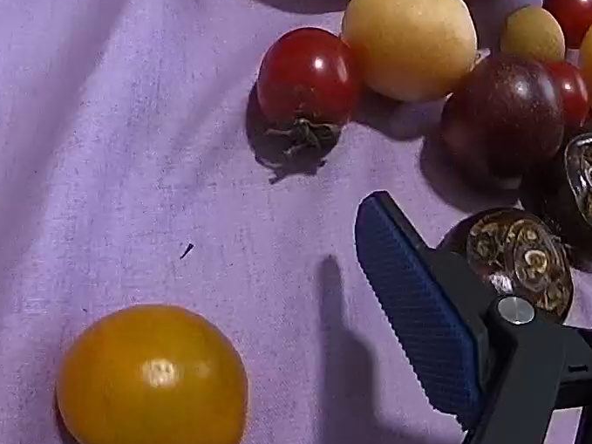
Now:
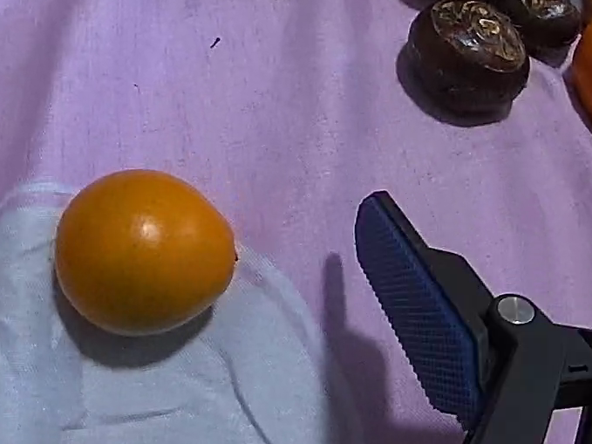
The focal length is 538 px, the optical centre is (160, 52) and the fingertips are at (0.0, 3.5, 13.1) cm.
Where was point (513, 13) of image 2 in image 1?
[564, 222]
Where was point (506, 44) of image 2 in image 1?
[551, 286]
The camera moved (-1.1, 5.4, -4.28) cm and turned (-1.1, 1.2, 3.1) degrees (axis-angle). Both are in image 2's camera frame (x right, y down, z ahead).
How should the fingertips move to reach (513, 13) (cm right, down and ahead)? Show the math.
In image 1: (564, 222)
Lens distortion: too large to triangulate
Depth ≈ 16.6 cm
Right of the camera ≈ 12.9 cm
Down from the camera ≈ -1.4 cm
From the fingertips = (right, down, depth) − fingertips = (12.9, -1.4, 16.6) − (0.0, 3.5, 13.1) = (12.9, -4.9, 3.5) cm
Between the fingers? no
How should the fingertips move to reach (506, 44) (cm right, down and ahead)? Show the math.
In image 1: (551, 286)
Lens distortion: too large to triangulate
Depth ≈ 14.8 cm
Right of the camera ≈ 11.2 cm
Down from the camera ≈ -0.3 cm
From the fingertips = (right, down, depth) − fingertips = (11.2, -0.3, 14.8) − (0.0, 3.5, 13.1) = (11.2, -3.8, 1.7) cm
Between the fingers? no
